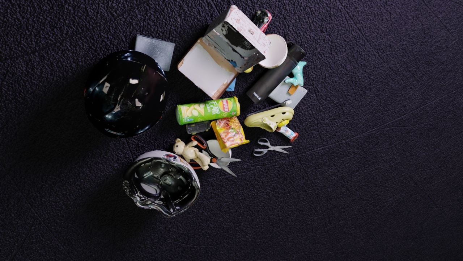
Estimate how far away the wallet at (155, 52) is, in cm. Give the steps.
Edges: (134, 49), (172, 57)
Actual span across the view ≈ 12.1 cm
Apparent span = √((172 - 134)² + (57 - 49)²) = 39 px
Focal length ≈ 330 px
Depth = focal length · actual span / apparent span = 330 · 12.1 / 39 = 102.4 cm
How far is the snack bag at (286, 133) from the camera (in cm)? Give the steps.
Edges: (278, 127), (295, 139)
Actual span across the view ≈ 8.2 cm
Apparent span = √((295 - 278)² + (139 - 127)²) = 21 px
Depth = focal length · actual span / apparent span = 330 · 8.2 / 21 = 128.9 cm
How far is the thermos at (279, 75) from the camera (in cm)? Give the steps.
Edges: (299, 46), (252, 100)
Actual span across the view ≈ 25.5 cm
Apparent span = √((299 - 252)² + (100 - 46)²) = 72 px
Depth = focal length · actual span / apparent span = 330 · 25.5 / 72 = 116.9 cm
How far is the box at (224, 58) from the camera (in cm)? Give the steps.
Edges: (266, 10), (200, 89)
Actual span across the view ≈ 32.4 cm
Apparent span = √((266 - 200)² + (89 - 10)²) = 103 px
Depth = focal length · actual span / apparent span = 330 · 32.4 / 103 = 103.8 cm
